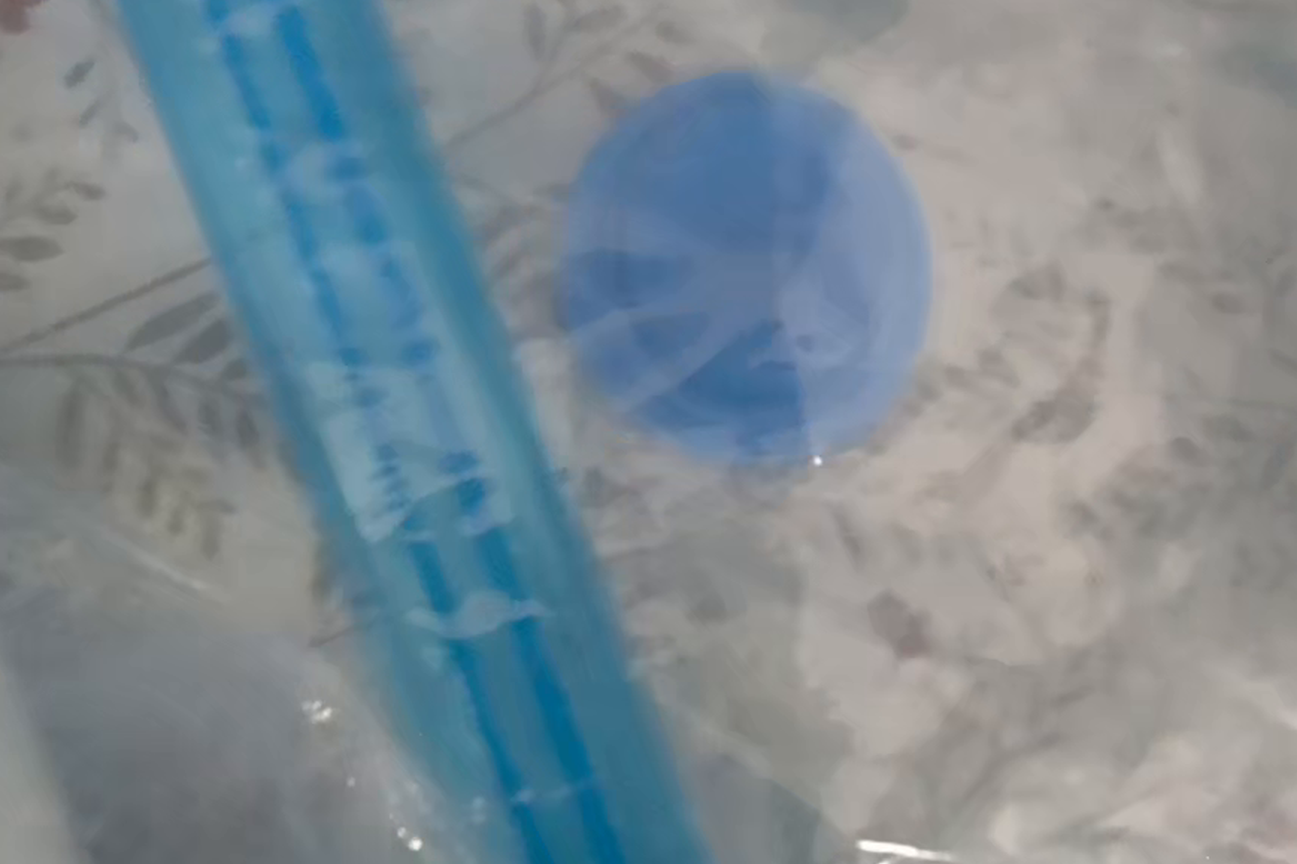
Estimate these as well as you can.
- Ignore everything else; how wide is the round blue valve at [739, 267]?
[A] 5.6 centimeters [B] 11.0 centimeters
- [A] 5.6 centimeters
